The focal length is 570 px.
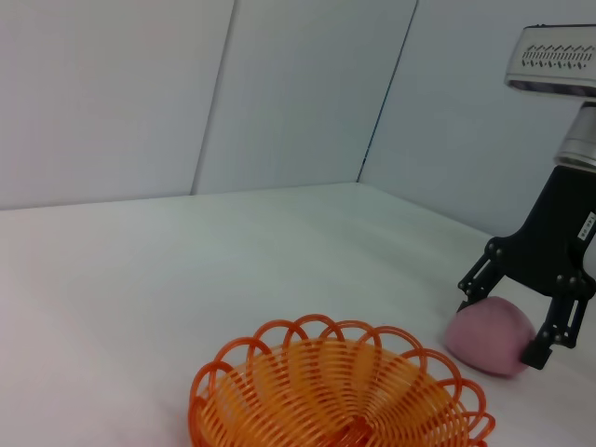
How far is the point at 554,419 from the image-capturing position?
1.246 ft

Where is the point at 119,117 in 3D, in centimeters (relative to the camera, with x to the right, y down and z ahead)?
(-15.0, -9.5, 49.9)

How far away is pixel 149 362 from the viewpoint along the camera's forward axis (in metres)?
0.319

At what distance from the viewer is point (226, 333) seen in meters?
0.368

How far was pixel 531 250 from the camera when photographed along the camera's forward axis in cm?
39.9

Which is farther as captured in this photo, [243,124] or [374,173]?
[374,173]

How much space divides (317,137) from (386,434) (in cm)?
49.7

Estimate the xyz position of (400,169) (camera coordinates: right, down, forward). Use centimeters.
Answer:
(16.5, -8.5, 85.6)

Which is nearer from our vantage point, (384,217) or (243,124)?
(243,124)

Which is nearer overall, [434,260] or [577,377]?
[577,377]

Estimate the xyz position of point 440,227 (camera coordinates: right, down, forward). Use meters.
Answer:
(0.200, 0.002, 0.768)

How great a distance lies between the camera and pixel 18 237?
0.417 meters

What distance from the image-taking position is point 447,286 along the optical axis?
564 millimetres

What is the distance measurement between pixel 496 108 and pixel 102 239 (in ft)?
1.821

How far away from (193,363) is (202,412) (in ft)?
0.264

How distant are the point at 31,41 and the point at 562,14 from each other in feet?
2.010

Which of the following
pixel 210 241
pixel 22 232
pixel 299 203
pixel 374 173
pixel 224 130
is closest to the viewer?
pixel 22 232

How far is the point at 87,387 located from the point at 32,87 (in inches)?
9.89

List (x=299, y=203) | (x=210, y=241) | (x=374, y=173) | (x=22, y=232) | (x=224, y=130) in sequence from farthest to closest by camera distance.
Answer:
(x=374, y=173)
(x=299, y=203)
(x=224, y=130)
(x=210, y=241)
(x=22, y=232)

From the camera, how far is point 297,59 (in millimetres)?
648

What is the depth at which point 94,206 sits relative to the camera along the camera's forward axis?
51.1 cm

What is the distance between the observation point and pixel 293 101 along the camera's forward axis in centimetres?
67.6

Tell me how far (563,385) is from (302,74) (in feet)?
1.396
